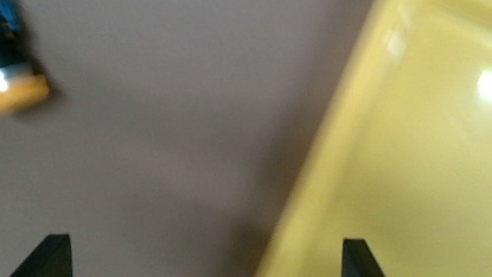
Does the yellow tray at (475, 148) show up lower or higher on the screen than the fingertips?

higher

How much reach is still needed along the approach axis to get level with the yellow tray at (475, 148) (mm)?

119 millimetres

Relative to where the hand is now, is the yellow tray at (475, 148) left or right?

right

